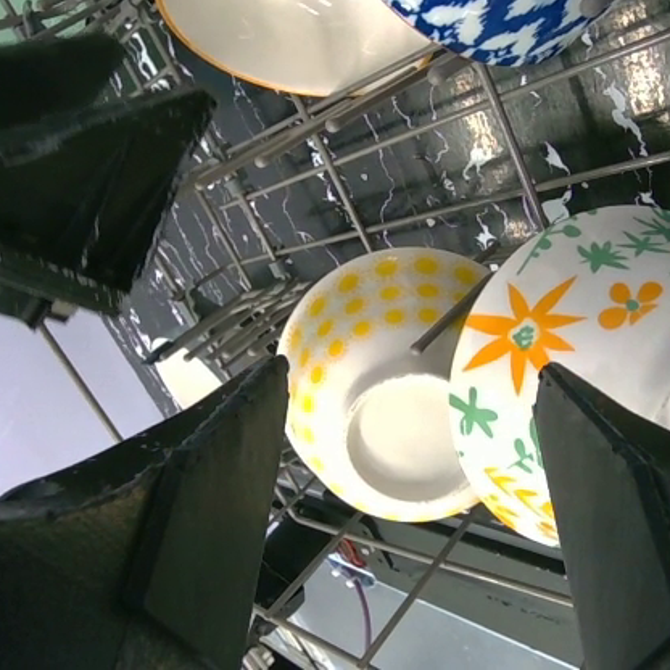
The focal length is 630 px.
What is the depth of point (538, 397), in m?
0.144
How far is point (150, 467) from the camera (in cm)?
8.2
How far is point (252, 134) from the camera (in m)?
0.413
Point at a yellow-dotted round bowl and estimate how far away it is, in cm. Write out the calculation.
Location: (369, 403)
Edges: (373, 515), (384, 252)
Size in pixels = √((384 - 373)² + (515 - 252)²) = 263 px
Real size ≈ 10.3 cm
Distance from the camera = focal length · real size / size in pixels = 630 · 10.3 / 263 = 24.7 cm
